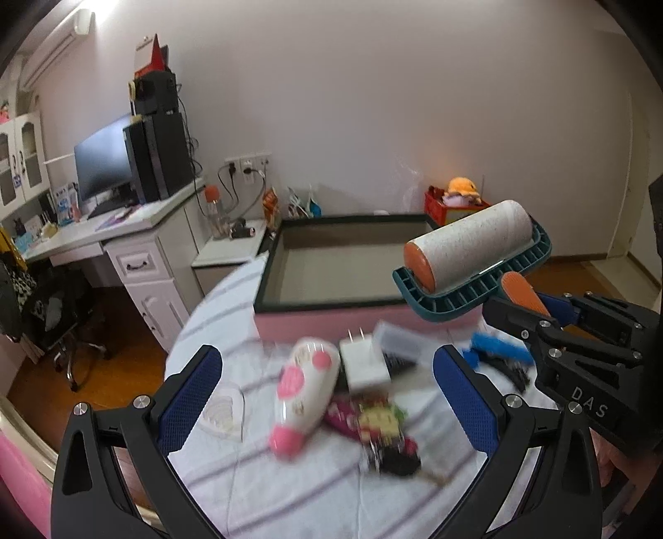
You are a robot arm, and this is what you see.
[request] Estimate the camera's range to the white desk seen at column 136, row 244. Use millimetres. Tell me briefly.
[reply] Depth: 741 mm.
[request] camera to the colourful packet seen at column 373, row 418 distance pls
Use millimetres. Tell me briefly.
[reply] Depth: 199 mm.
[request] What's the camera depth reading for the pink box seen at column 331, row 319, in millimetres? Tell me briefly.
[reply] Roughly 271 mm.
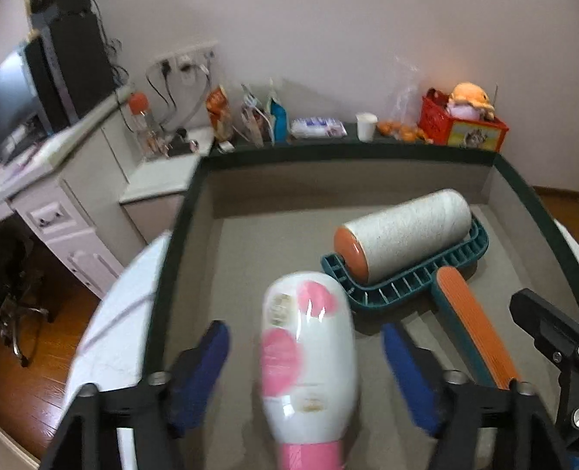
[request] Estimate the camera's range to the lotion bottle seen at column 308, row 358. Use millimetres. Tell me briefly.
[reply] Depth: 108 mm.
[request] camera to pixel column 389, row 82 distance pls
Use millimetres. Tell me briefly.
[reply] Depth: 819 mm.
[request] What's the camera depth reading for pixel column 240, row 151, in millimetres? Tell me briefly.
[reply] Roughly 200 mm.
